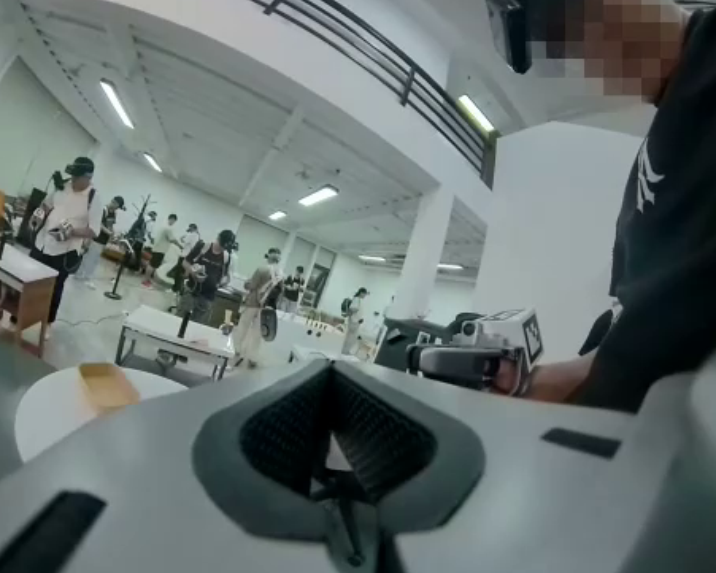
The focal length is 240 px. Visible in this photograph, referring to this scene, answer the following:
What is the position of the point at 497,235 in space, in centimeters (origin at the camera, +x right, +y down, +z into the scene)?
(160.8, -53.3, 255.3)

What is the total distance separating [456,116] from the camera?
2481mm

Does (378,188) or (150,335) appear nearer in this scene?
(150,335)

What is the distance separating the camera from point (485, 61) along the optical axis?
8.117ft

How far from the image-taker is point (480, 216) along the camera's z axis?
8.382 ft

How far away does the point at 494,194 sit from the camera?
2665 millimetres

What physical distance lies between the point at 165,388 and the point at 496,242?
3.02 meters

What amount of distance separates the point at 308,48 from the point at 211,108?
1584 mm

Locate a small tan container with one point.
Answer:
(110, 386)

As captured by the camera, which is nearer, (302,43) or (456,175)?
(302,43)

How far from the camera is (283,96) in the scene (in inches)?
66.12

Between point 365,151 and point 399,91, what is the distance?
2.325 ft

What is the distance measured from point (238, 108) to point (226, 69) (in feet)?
2.06

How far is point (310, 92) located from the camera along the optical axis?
1336 mm

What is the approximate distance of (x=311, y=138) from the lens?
2.29m

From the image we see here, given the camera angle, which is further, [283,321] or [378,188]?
[283,321]

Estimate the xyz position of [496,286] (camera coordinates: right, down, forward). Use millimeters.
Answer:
(1482, 33, 2463)

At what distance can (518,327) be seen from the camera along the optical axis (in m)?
0.26
